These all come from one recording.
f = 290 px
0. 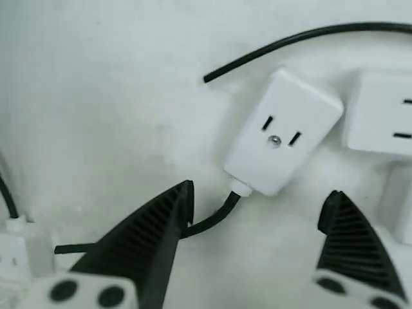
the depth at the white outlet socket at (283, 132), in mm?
Roughly 128 millimeters from the viewpoint.
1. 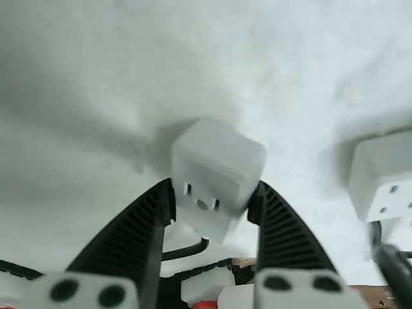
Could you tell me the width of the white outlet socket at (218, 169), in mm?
Something like 36 millimeters.
